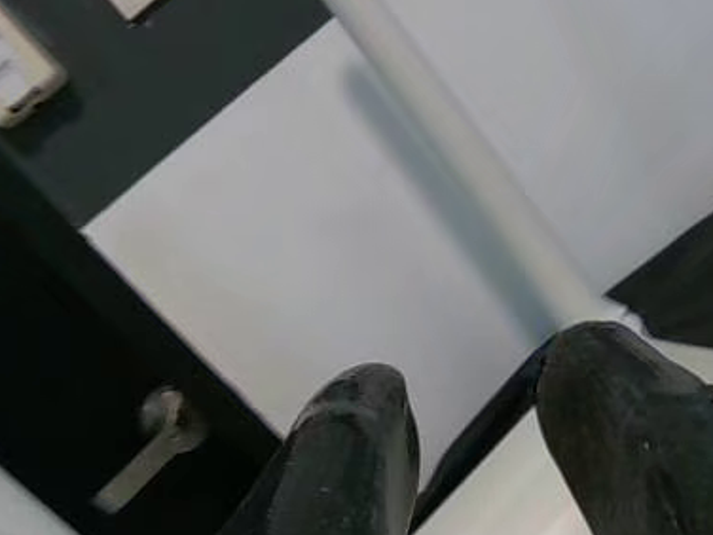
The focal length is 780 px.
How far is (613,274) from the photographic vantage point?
23.58 inches

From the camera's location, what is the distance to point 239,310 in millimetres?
560

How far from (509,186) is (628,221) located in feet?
0.576

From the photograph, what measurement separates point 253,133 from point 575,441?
0.472 metres

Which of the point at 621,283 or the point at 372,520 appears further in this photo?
the point at 621,283

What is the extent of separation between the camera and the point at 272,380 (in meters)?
0.570

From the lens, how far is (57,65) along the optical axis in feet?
1.751

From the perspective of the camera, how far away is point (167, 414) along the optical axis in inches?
24.69

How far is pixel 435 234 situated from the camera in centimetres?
56.4

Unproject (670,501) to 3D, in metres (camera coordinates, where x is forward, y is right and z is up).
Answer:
(0.064, 0.027, -0.020)

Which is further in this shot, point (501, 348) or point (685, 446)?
point (501, 348)

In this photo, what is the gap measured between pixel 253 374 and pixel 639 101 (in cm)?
35.8

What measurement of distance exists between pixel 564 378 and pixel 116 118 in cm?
50.5

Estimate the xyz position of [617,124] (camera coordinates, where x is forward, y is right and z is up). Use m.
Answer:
(0.579, 0.200, 0.110)

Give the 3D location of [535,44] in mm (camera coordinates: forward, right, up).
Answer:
(560, 132, 164)

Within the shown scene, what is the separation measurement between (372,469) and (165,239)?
49.2cm

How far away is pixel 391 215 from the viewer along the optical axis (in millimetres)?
558

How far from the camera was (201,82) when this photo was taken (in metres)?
0.547

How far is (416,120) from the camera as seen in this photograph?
0.460m

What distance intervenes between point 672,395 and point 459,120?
1.292ft

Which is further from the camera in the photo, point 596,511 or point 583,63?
point 583,63
